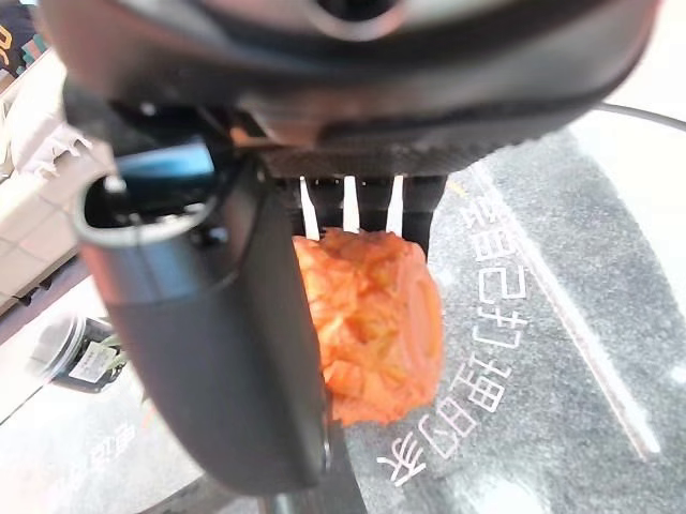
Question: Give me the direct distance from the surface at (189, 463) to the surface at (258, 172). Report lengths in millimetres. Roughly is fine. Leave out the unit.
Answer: 205

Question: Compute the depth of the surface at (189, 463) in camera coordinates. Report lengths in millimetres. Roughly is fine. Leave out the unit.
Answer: 191

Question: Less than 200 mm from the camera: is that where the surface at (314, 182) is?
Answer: Yep

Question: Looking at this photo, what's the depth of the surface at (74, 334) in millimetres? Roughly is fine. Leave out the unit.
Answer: 253

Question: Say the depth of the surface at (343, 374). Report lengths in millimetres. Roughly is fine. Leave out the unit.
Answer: 97

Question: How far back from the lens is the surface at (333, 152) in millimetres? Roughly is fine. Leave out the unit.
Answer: 62

